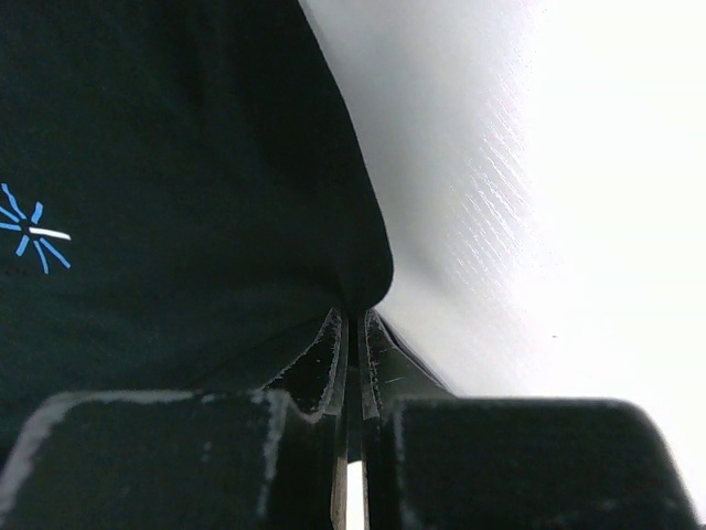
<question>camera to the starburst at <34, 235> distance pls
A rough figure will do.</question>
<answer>9 inches.</answer>
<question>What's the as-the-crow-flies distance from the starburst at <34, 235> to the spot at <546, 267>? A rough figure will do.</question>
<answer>10 inches.</answer>
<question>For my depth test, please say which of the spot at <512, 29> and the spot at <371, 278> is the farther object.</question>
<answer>The spot at <371, 278>.</answer>
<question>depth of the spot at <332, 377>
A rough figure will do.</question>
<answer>3 inches.</answer>
